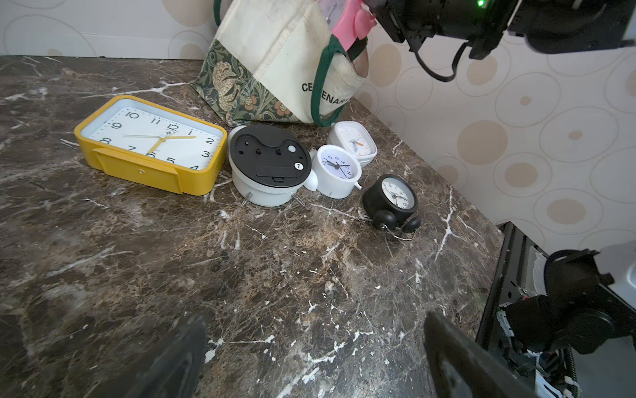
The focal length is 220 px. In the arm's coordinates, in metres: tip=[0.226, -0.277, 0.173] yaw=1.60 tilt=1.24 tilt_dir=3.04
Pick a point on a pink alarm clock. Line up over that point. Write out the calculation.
Pink alarm clock: pixel (350, 24)
Where the gripper would land: (252, 375)
Offset right in the image ≈ 0.047 m
Offset up in the image ≈ 0.411 m
Image right, in the arm's axes = (cos(yaw), sin(yaw)) = (cos(1.60), sin(1.60)) = (-0.029, 1.000)
Image up, in the arm's axes = (-sin(yaw), cos(yaw)) = (-1.000, -0.029)
Move = offset right × image right + offset up × image up = 0.047 × (-0.029, 1.000) + 0.411 × (-1.000, -0.029) = (-0.412, 0.035) m
Target = tip + move = (0.226, -0.277) + (-0.412, 0.035) = (-0.186, -0.242) m
Length of the move = √((-0.412)² + 0.035²) = 0.413 m
Lined up to begin with (within 0.02 m)? 0.413 ≥ 0.02, so no
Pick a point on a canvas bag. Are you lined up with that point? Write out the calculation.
Canvas bag: pixel (275, 52)
Where the gripper would land: (252, 375)
Offset right in the image ≈ -0.056 m (as if seen from straight overhead; perspective puts the point's pixel right of the landing spot)
Offset up in the image ≈ 0.378 m
Image right, in the arm's axes = (cos(yaw), sin(yaw)) = (cos(1.60), sin(1.60)) = (-0.029, 1.000)
Image up, in the arm's axes = (-sin(yaw), cos(yaw)) = (-1.000, -0.029)
Move = offset right × image right + offset up × image up = -0.056 × (-0.029, 1.000) + 0.378 × (-1.000, -0.029) = (-0.376, -0.067) m
Target = tip + move = (0.226, -0.277) + (-0.376, -0.067) = (-0.150, -0.344) m
Length of the move = √((-0.376)² + (-0.067)²) = 0.382 m
Lined up (within 0.02 m)? 0.382 ≥ 0.02, so no
